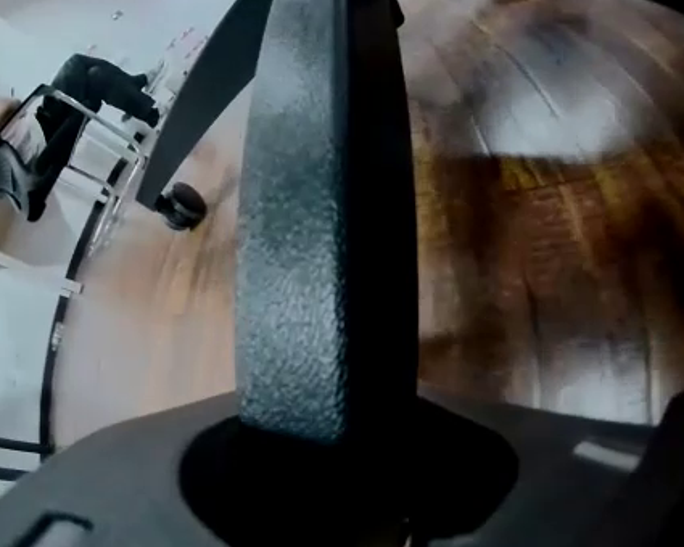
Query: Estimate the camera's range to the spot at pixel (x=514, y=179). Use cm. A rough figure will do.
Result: The spot at pixel (x=514, y=179) sits about 14 cm away.
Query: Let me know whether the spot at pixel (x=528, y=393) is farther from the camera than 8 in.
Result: no
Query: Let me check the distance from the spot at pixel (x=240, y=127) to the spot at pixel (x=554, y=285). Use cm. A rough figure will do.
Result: It comes to 48 cm.
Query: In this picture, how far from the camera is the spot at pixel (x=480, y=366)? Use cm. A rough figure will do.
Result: The camera is 12 cm from the spot at pixel (x=480, y=366).
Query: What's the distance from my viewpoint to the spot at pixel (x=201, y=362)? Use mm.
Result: Close to 214 mm.
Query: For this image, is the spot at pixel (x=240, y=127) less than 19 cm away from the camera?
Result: no
